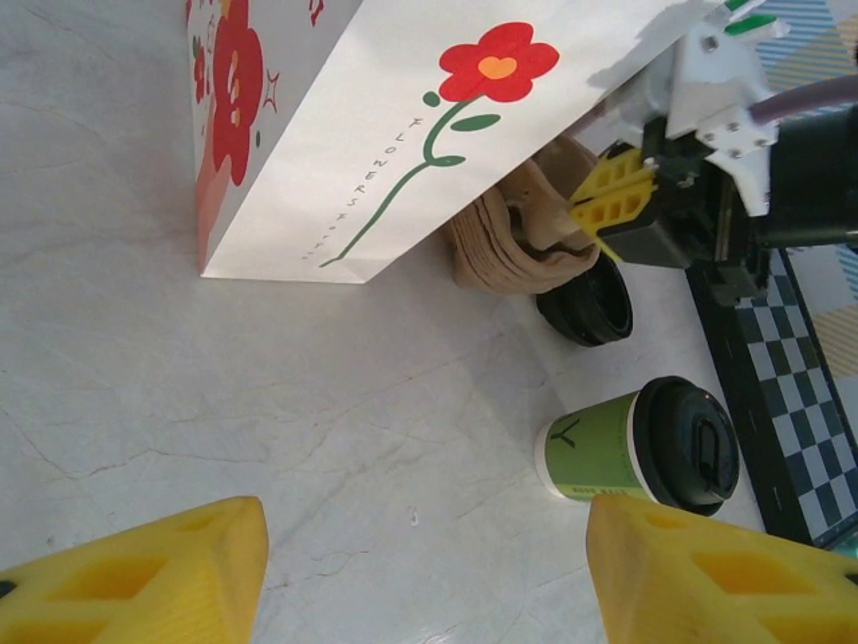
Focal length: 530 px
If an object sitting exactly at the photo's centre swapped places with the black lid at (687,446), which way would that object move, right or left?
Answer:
Right.
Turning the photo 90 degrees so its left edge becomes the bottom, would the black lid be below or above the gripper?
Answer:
Above.
